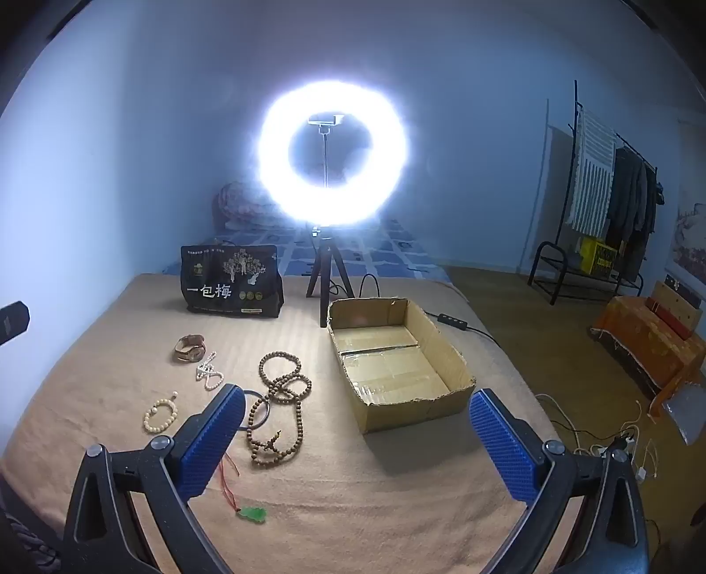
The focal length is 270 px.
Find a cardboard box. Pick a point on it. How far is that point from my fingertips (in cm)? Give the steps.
Where the fingertips would meet: at (357, 382), depth ~ 12.9 cm
Cardboard box: at (405, 375), depth ~ 43.3 cm
Ahead = object depth - fingertip depth = 43.3 - 12.9 = 30.4 cm
Right of the fingertips ~ 8.2 cm
Down from the fingertips ~ 7.6 cm
Straight-line distance = sqrt(ahead**2 + right**2 + down**2) = sqrt(30.4**2 + 8.2**2 + 7.6**2) = 32.4 cm
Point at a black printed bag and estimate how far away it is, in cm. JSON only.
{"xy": [231, 280], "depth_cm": 53.8}
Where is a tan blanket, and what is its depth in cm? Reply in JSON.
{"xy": [410, 499], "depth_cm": 25.1}
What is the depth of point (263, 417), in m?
0.34
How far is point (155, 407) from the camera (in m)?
0.31
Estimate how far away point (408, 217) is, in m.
1.77
